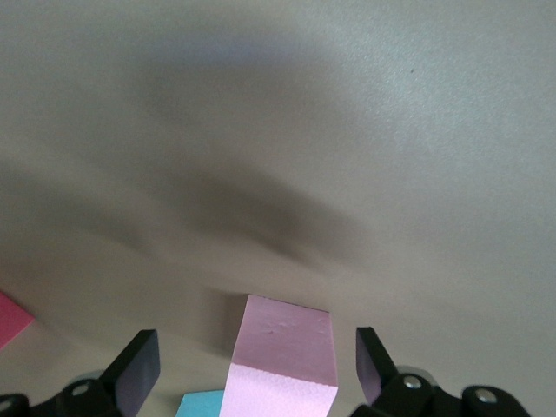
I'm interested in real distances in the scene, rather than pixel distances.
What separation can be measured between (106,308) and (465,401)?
24.2cm

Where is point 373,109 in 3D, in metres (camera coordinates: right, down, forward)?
(0.050, -0.053, 0.179)

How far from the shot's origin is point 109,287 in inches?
9.59

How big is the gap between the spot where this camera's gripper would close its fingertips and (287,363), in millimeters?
41

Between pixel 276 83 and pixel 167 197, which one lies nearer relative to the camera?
pixel 276 83

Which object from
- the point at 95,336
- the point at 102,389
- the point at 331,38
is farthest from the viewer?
the point at 95,336

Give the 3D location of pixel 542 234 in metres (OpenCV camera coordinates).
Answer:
(0.155, 0.015, 0.197)

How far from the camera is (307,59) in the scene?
17.3 centimetres

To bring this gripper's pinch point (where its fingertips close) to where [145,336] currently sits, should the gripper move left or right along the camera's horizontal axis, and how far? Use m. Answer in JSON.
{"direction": "left", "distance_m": 0.045}

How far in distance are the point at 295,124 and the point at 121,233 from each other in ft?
0.449

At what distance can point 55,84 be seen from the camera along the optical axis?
0.190 m

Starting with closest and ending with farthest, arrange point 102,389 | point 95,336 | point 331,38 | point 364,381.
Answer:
1. point 102,389
2. point 364,381
3. point 331,38
4. point 95,336

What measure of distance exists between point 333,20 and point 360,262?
0.459 feet

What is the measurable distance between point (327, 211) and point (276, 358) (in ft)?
0.298

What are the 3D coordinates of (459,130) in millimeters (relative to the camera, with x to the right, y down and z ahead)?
(96, -42, 179)

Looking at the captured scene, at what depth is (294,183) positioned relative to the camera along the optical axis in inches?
7.86

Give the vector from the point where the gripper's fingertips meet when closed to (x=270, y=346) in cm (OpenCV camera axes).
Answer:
(0.5, 2.2, 3.6)

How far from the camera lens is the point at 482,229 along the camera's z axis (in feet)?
0.653

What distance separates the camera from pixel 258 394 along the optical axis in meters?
0.189

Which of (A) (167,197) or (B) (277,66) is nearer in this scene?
(B) (277,66)

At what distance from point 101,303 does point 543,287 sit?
30.4 centimetres

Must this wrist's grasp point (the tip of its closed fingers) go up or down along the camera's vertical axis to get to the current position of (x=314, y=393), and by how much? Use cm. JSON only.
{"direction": "down", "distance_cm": 4.2}

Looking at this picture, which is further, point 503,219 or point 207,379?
point 207,379

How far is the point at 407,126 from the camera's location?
0.593 feet

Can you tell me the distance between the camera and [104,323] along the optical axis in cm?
25.8

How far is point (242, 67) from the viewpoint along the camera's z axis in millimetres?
178

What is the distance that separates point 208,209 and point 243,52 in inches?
3.69
